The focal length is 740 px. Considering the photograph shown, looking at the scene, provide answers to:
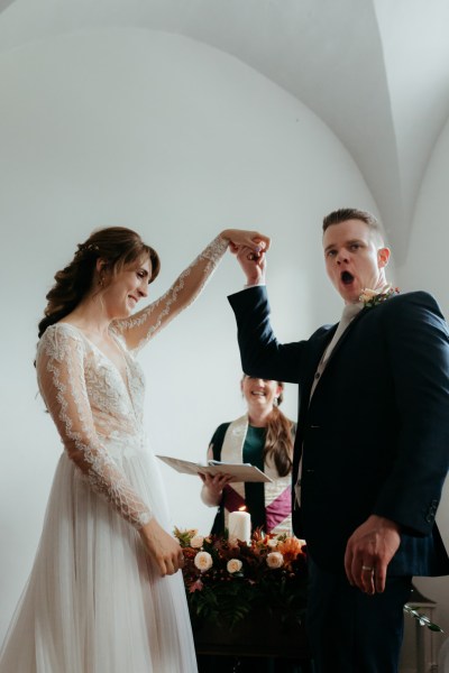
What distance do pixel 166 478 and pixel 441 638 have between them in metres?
1.91

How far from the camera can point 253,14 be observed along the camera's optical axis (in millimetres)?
4855

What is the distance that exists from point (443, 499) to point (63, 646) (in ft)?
11.1

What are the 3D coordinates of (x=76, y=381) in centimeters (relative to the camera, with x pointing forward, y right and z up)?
(227, -45, -14)

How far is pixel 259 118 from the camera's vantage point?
5348 millimetres

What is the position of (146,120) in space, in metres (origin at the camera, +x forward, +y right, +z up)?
(4.74, -0.50, 1.39)

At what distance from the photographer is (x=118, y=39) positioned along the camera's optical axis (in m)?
4.69

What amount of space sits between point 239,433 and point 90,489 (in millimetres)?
1904

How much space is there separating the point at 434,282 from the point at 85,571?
11.9ft

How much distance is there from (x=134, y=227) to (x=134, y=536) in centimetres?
270

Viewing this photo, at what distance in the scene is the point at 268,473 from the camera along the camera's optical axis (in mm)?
3975

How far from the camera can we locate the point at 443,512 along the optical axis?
4.86 m

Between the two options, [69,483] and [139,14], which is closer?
[69,483]

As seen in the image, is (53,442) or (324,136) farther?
(324,136)

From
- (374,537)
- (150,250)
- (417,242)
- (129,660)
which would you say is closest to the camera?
(374,537)

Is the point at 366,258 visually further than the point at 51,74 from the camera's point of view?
No

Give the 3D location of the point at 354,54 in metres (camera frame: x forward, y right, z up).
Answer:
(4.95, 0.87, 1.89)

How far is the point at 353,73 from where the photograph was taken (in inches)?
201

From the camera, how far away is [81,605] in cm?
214

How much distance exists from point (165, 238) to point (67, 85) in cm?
108

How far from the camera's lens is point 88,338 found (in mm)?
2496

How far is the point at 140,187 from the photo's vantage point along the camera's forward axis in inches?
183

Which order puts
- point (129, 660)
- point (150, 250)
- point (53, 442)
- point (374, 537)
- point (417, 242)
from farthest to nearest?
point (417, 242) → point (53, 442) → point (150, 250) → point (129, 660) → point (374, 537)
